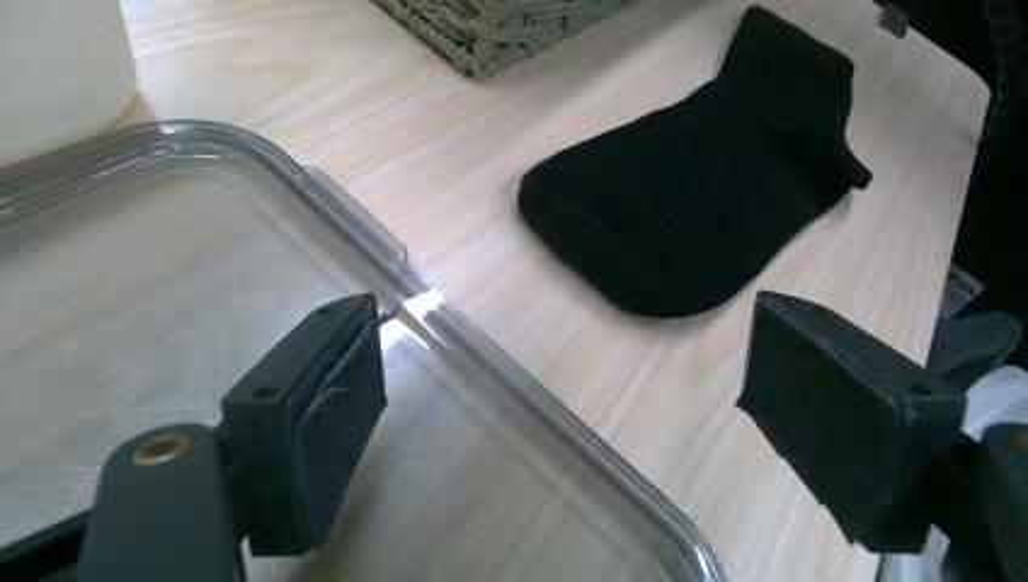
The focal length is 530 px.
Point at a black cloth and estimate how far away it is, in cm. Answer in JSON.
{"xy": [670, 204], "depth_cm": 19.7}
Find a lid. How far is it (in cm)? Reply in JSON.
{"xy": [180, 241], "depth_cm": 13.5}
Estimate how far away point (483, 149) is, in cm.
18.9
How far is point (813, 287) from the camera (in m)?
0.21
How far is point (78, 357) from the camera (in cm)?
11.5
